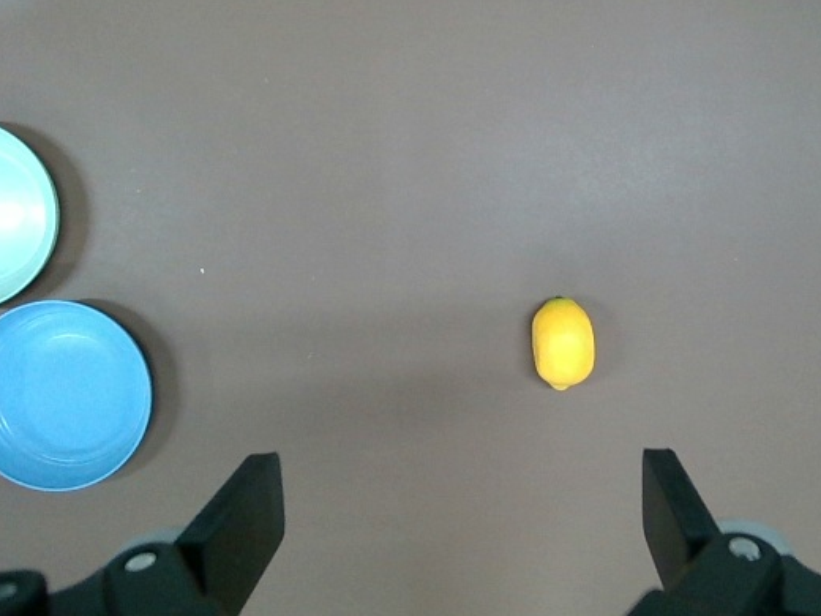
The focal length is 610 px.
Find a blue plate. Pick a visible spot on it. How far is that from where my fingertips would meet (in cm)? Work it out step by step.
Where the fingertips would meet: pixel (462, 462), depth: about 16.4 cm
Blue plate: pixel (65, 395), depth: about 64.4 cm
Forward = object depth - fingertip depth = 64.4 - 16.4 = 48.0 cm
Right of the fingertips: about -45.5 cm
Down from the fingertips: about 10.6 cm
Straight-line distance = sqrt(forward^2 + right^2 + down^2) = sqrt(48.0^2 + (-45.5)^2 + 10.6^2) = 67.0 cm
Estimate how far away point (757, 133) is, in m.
0.635
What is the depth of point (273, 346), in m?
0.650
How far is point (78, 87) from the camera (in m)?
0.644
